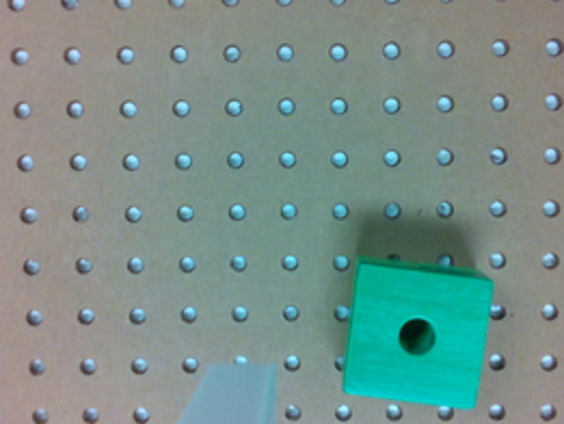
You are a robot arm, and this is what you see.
Input: Would you say the green block at x=418, y=332 sits under 0.76 m away from the camera?
Output: yep
Input: Estimate, in the real 3D scene, the distance from the point at x=366, y=65 to the green block at x=418, y=332. A rough figure will do.
Output: 0.13 m
Input: What's the z-distance of the point at x=457, y=312 from the camera? A rough figure will do.
Output: 0.29 m
Input: How long would a straight line from the point at x=206, y=159 to the point at x=230, y=78 be? A rough figure will do.
Output: 0.04 m
Input: From the camera, how far is the point at x=113, y=137? A rough figure will do.
Output: 0.32 m
